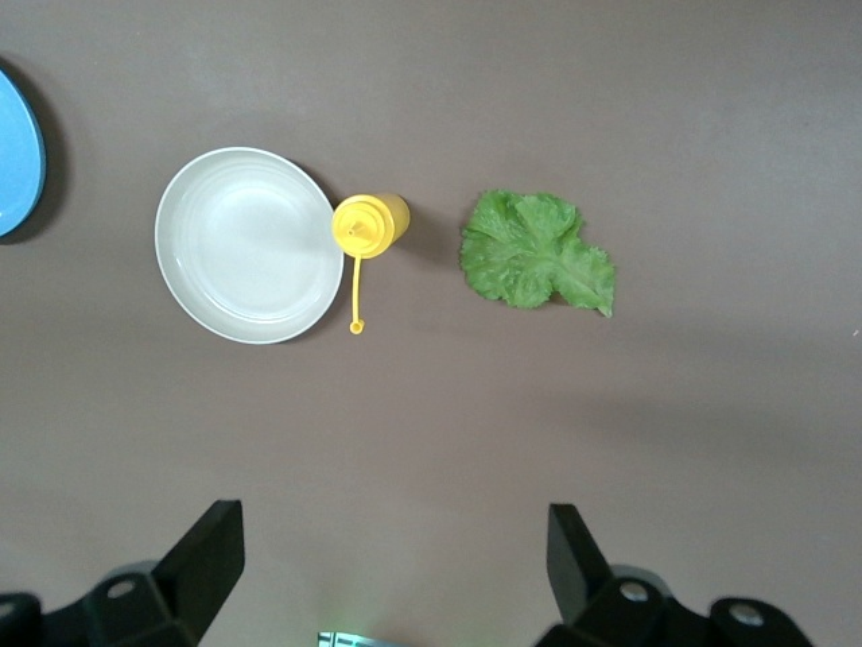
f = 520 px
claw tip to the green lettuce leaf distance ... 384 mm
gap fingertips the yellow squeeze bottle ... 256 mm
